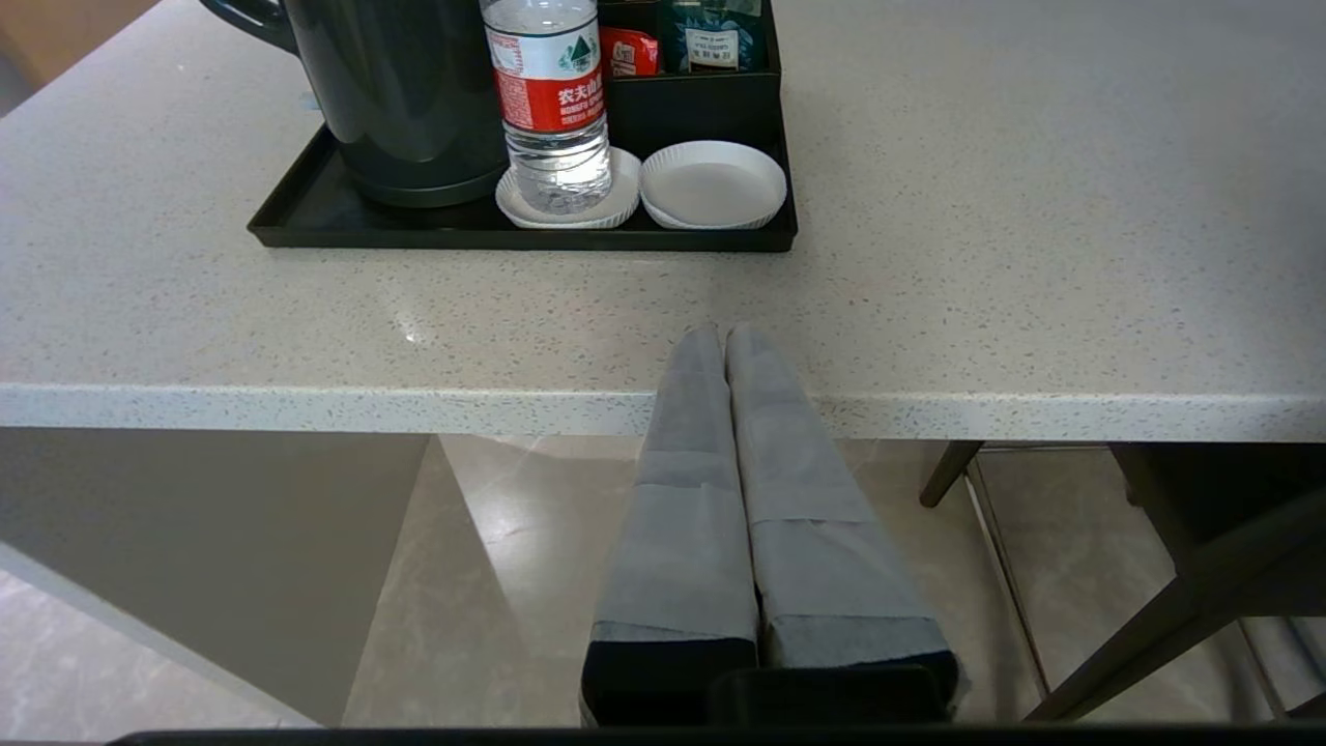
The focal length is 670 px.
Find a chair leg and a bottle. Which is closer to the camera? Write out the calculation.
Chair leg: pixel (946, 480), depth ≈ 111.9 cm
Bottle: pixel (531, 37), depth ≈ 35.7 cm
Depths: 35.7 < 111.9
Closer to the camera: bottle
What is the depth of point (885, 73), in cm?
57.9
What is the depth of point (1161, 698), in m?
1.009
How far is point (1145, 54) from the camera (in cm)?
58.8
